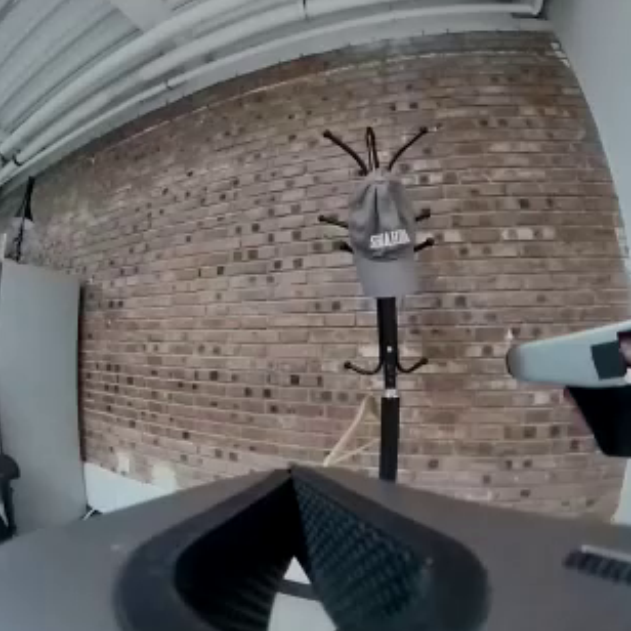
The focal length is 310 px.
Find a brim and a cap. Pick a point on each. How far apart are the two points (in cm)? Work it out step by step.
Brim: pixel (394, 277), depth ≈ 64.1 cm
Cap: pixel (380, 218), depth ≈ 61.7 cm
Gap across the image ≈ 12.7 cm
Depth gap = 64.1 - 61.7 = 2.4 cm
Distance = sqrt(gap across the image^2 + depth gap^2) = sqrt(12.7^2 + 2.4^2) = 12.9 cm
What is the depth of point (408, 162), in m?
1.18
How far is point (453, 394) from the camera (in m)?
1.05
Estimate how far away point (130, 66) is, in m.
1.34
